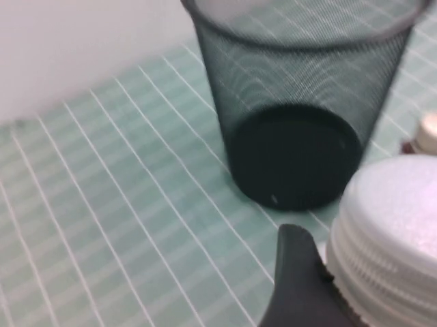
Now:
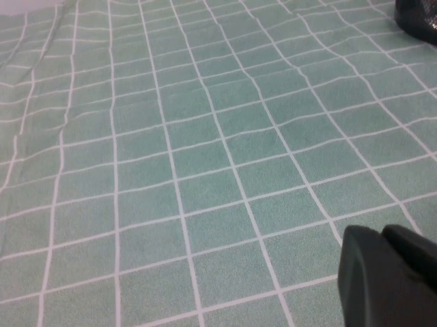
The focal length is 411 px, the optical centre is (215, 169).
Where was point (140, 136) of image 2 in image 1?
out of view
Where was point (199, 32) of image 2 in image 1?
[65, 206]
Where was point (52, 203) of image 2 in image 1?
out of view
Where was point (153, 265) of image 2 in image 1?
out of view
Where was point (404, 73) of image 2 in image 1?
[243, 249]
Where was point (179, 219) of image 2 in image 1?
out of view
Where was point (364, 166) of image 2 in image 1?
out of view
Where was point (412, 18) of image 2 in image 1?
[240, 182]
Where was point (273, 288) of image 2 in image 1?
out of view
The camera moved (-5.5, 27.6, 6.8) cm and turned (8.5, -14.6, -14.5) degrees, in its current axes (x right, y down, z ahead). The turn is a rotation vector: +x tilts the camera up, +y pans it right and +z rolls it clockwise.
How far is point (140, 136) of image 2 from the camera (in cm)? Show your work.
In image 1: out of view, so can't triangulate
Depth by eye: about 37.3 cm
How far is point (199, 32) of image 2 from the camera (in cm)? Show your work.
In image 1: (65, 206)
Lens distortion: small
With the camera's turn undone = (65, 206) rotated by (-8.5, 14.6, 14.5) degrees = (162, 240)
Shift in y = 240 - 32 = 208 px
Pixels from centre = 240 - 169 = 71 px
Depth = (focal length * move down - pixels from centre * move ahead) / shift = (411 * 27.6 - 71 * 6.8) / 208 = (11343.6 - 482.8) / 208 = 10860.8 / 208 = 52.2 cm
